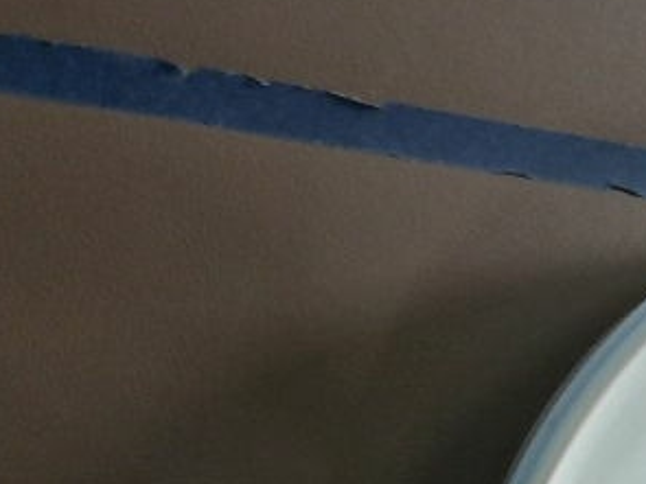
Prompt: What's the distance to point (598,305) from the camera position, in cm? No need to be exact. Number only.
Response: 20

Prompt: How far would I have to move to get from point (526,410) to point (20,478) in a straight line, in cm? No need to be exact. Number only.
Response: 9

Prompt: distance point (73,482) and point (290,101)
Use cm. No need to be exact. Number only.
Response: 8

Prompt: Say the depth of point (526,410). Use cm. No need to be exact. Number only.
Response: 20

